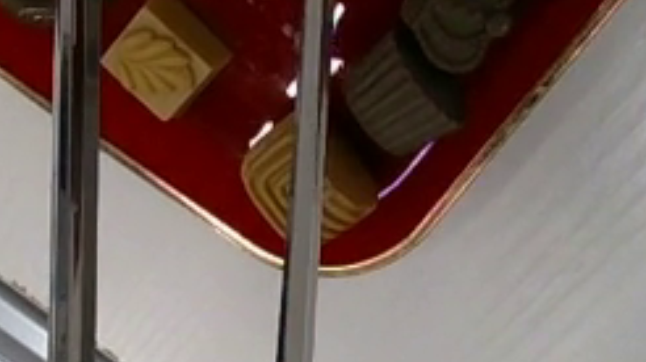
gripper aperture needed for the brown block located at [166, 56]? I need it in inches. 0.9
Guess how far the brown block located at [166, 56] is from the lens. I need it in inches. 9.0
